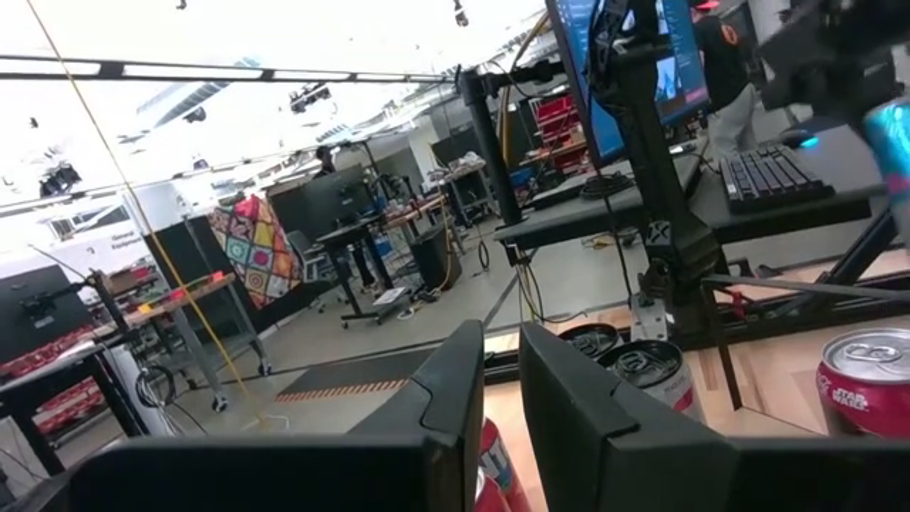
Input: Looking at the image, is the red cola can located at column 863, row 367 situated on the gripper's left or right?
Output: right
Input: To aim straight at the red cola can located at column 863, row 367, how far up or down in the gripper's frame should the gripper travel? (Unit: centimetres) No need to be exact. Count up as positive.
Output: -9
Input: Looking down the gripper's axis, how far ahead of the tips is the red cola can located at column 863, row 367? (Unit: centimetres) No need to be exact.
Output: 12
